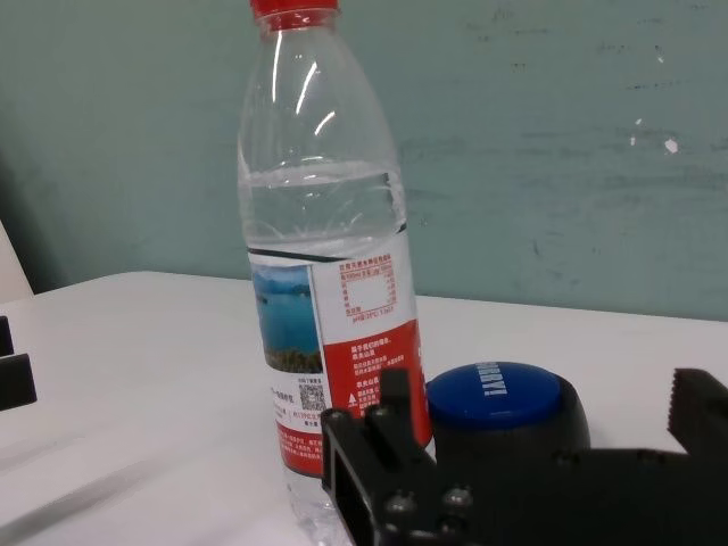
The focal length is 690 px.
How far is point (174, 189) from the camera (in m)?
0.856
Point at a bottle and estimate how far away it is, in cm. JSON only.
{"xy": [322, 193], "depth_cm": 24.3}
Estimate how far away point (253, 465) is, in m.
0.362
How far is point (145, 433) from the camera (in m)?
0.418
